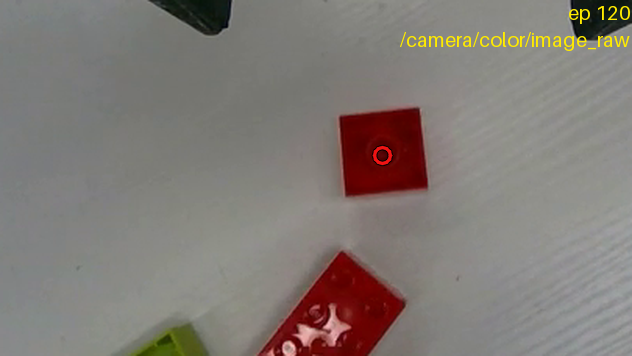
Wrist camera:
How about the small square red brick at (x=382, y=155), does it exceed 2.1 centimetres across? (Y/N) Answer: Y
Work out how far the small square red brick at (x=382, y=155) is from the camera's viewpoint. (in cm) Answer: Measured from the camera, the small square red brick at (x=382, y=155) is 23.4 centimetres away.
